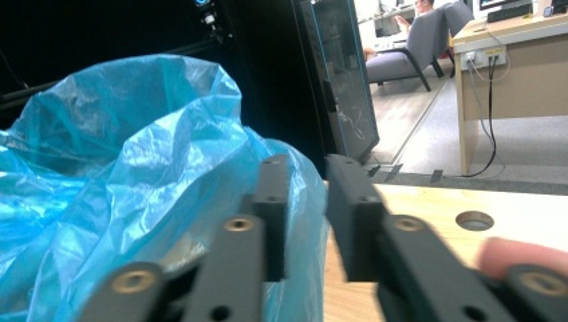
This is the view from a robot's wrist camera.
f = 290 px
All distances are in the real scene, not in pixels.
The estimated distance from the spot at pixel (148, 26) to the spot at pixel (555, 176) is 2.0 m.
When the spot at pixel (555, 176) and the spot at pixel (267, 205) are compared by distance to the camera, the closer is the spot at pixel (267, 205).
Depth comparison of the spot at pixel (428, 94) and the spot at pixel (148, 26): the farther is the spot at pixel (428, 94).
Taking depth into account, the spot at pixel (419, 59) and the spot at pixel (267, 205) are 3.6 m apart.
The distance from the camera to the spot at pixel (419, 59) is 3.1 m.
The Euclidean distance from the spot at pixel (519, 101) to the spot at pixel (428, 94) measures 1.8 m.
